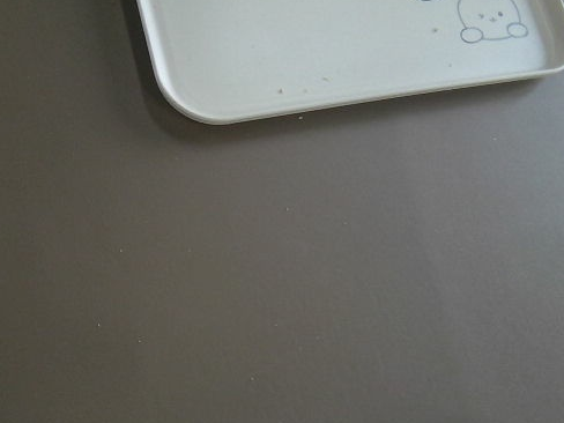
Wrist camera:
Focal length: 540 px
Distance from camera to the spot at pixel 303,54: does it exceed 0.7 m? no
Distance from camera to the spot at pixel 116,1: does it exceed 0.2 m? yes
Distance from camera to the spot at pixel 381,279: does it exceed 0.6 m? no
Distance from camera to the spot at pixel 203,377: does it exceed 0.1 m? yes
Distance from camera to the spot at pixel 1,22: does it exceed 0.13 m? yes
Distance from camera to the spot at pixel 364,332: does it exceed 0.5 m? no
